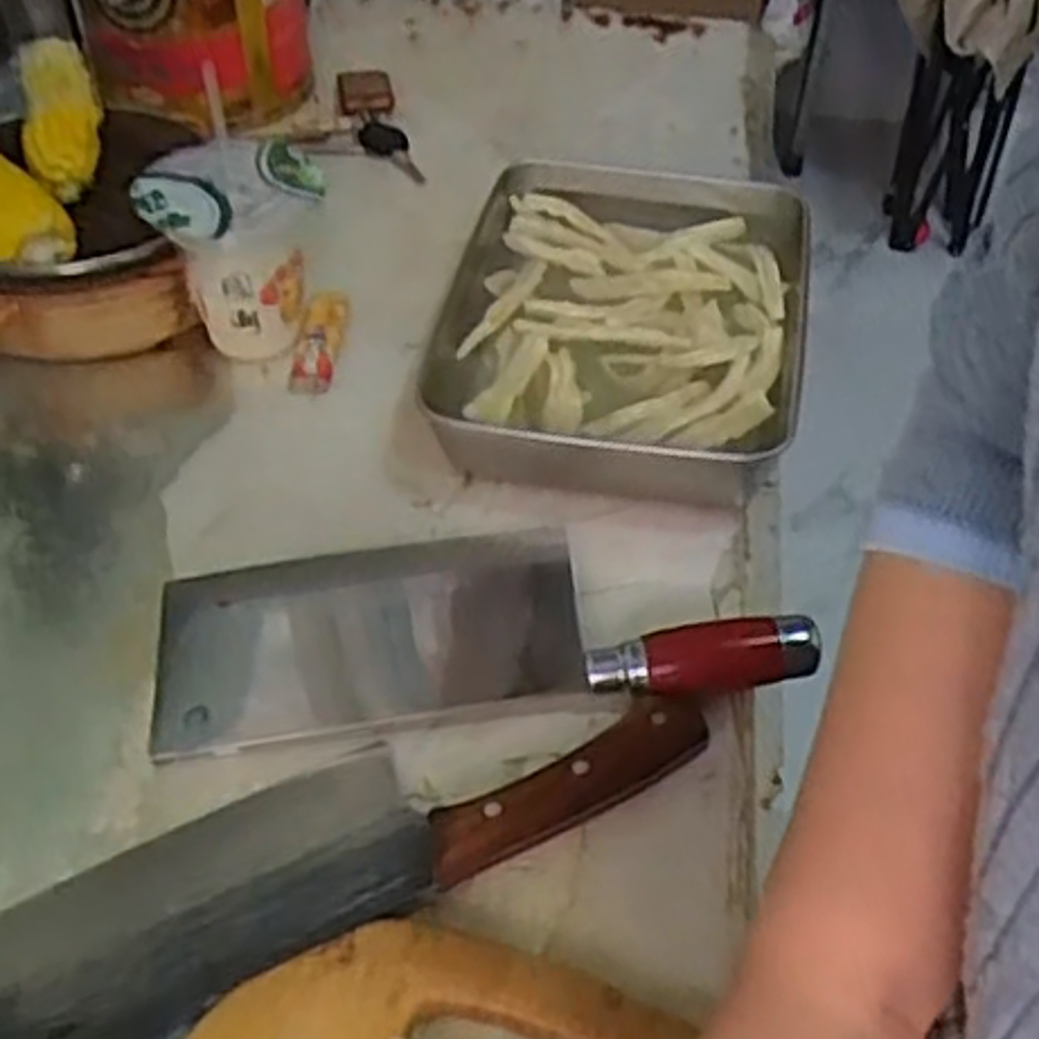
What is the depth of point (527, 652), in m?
0.575
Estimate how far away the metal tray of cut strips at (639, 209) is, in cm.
72.2
